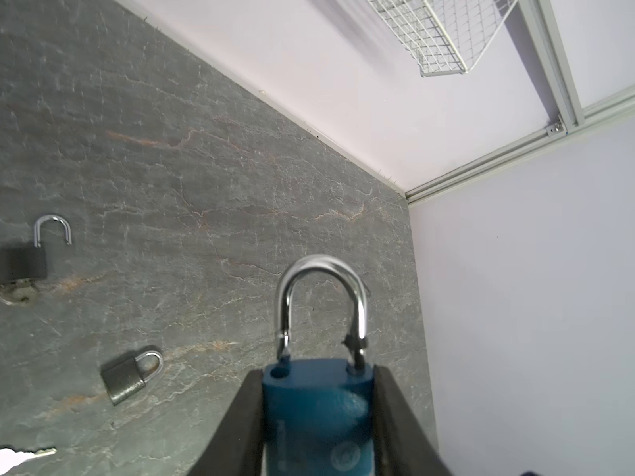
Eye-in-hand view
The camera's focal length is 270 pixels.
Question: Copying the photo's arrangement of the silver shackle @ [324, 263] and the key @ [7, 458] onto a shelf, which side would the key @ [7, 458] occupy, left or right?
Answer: Left.

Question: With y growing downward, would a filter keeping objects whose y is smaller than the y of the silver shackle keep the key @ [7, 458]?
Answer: No.

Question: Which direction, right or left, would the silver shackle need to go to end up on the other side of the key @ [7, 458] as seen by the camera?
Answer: Left.

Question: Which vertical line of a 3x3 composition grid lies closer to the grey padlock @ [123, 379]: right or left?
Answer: Left.

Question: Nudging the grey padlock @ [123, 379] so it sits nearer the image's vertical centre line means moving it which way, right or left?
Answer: Right.

